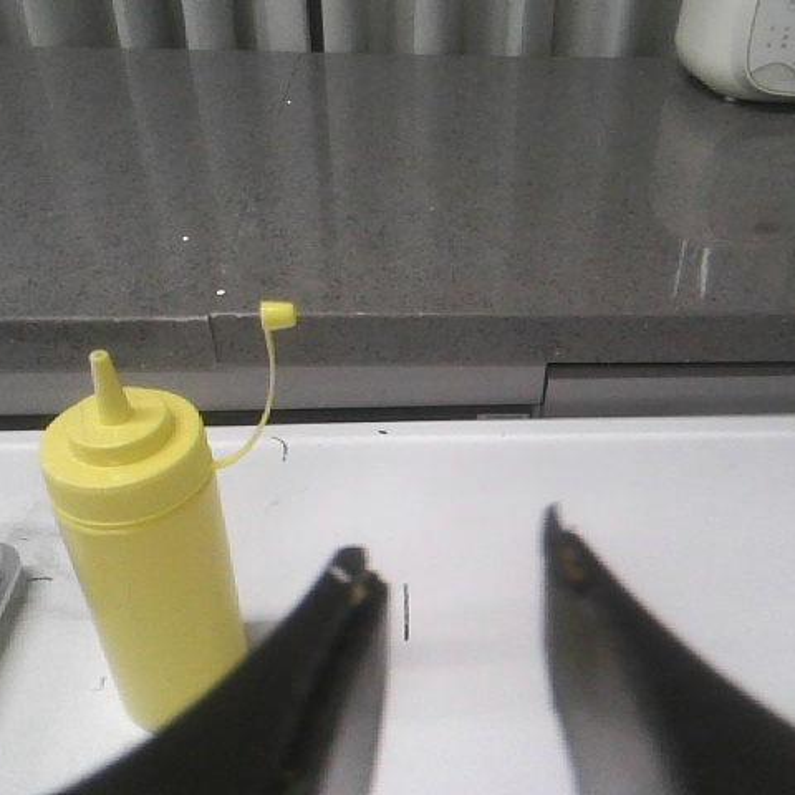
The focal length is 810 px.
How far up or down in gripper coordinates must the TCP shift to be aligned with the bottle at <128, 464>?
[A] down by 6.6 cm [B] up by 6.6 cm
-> [A] down by 6.6 cm
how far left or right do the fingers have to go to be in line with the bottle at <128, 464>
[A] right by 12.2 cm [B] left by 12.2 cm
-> [B] left by 12.2 cm
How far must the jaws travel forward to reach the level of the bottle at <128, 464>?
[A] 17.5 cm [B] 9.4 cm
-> [A] 17.5 cm
